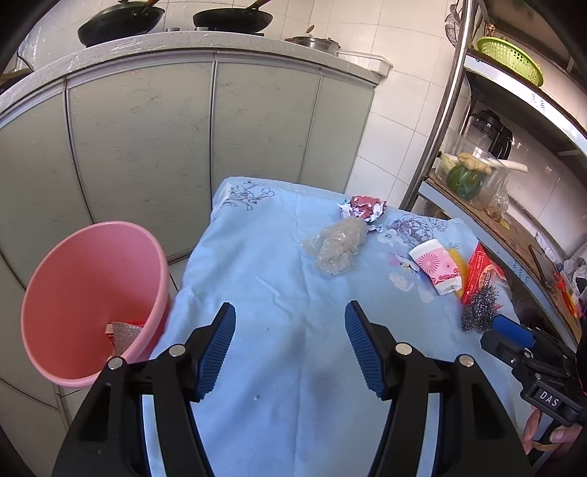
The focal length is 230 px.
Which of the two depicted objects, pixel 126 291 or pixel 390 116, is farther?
pixel 390 116

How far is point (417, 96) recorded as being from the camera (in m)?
0.703

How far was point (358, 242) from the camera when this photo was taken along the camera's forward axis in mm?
261

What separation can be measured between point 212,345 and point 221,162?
0.673 meters

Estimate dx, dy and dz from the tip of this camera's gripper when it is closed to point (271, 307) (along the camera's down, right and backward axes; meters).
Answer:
(0.022, -0.020, -0.083)

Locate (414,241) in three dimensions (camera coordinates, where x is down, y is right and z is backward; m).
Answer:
(-0.012, 0.206, -0.341)

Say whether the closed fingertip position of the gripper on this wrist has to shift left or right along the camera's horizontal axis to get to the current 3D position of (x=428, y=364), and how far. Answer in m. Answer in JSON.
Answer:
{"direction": "right", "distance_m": 0.050}

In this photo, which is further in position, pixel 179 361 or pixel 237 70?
pixel 237 70

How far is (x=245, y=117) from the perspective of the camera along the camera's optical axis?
596mm

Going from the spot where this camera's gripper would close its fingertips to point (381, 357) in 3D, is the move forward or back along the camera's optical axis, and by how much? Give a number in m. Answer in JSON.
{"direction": "back", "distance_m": 0.058}

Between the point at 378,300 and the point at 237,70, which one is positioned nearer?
the point at 378,300

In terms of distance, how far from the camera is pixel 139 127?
41.1cm

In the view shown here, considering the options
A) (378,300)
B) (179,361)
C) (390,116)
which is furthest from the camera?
(390,116)

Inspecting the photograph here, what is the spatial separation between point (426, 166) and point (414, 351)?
0.584 m

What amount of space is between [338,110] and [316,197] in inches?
27.16

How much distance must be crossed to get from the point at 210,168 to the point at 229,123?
0.152 metres

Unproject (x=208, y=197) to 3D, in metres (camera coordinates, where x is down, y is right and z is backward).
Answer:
(-0.171, -0.278, -0.704)

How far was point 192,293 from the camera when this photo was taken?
0.196 m

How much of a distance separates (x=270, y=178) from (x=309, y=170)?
0.660 ft

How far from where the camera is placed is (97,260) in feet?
0.812

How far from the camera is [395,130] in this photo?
866 millimetres

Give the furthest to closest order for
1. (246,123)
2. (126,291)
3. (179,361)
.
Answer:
1. (246,123)
2. (126,291)
3. (179,361)

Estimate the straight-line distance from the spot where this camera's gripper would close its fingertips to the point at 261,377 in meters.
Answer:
0.080

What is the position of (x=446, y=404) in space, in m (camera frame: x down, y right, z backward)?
(0.054, 0.053, -0.050)

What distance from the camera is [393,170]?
970 millimetres

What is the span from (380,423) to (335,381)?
2.35 inches

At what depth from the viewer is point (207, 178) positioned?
655 millimetres
